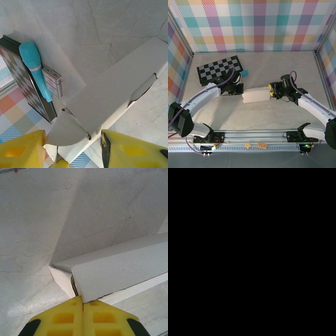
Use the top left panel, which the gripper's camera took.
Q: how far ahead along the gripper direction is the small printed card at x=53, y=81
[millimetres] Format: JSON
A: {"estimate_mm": 261}
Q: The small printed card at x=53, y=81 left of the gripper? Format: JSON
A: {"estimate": true}
